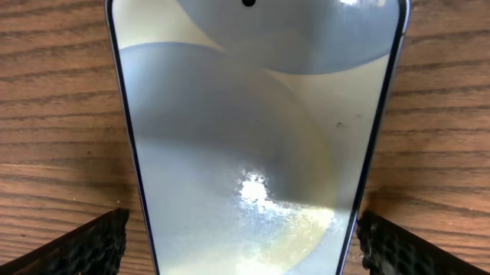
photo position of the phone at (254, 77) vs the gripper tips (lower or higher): Higher
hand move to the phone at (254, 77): Right: 0.00 meters, then up: 0.06 meters, then forward: 0.00 meters
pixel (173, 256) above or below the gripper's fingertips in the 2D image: Below
